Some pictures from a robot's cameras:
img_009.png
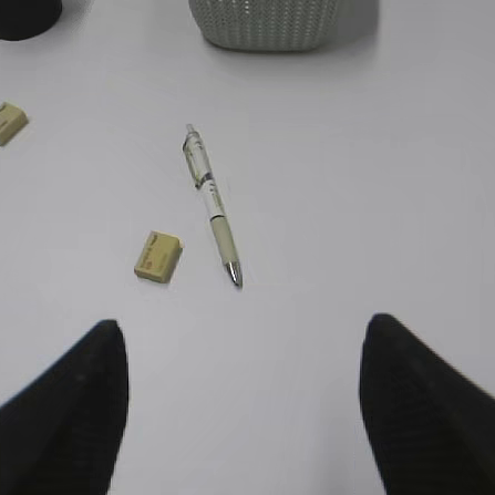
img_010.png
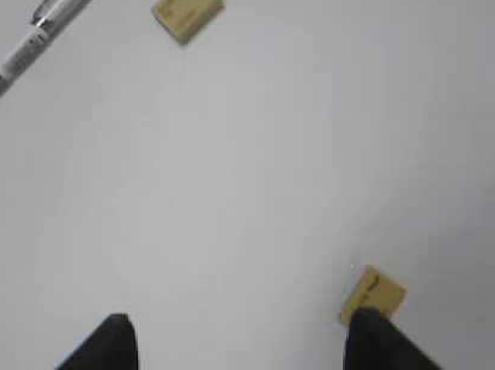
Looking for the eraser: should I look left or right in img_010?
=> right
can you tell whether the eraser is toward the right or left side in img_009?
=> left
